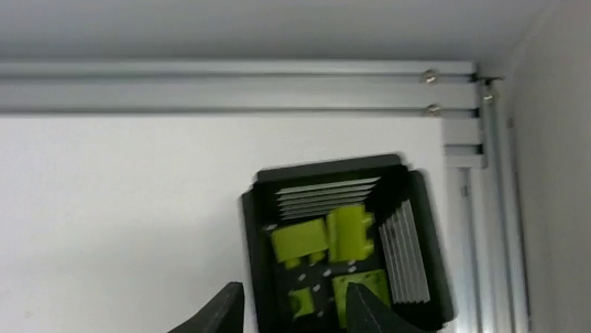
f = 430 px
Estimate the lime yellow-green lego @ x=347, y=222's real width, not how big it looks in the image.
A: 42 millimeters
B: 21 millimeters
B
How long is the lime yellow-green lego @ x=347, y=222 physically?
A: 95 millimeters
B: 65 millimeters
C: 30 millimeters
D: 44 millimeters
C
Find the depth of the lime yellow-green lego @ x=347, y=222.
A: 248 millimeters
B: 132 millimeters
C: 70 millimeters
A
